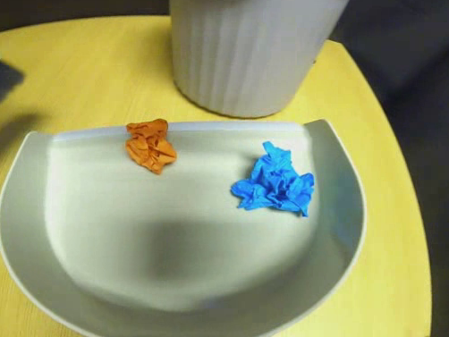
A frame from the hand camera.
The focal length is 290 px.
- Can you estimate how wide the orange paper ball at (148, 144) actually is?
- It measures about 1 inch.
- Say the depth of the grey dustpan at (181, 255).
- Maybe 6 inches.
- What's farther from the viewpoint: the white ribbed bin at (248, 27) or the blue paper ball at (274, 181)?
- The white ribbed bin is the farther one.
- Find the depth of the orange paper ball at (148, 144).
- Estimated at 7 inches.
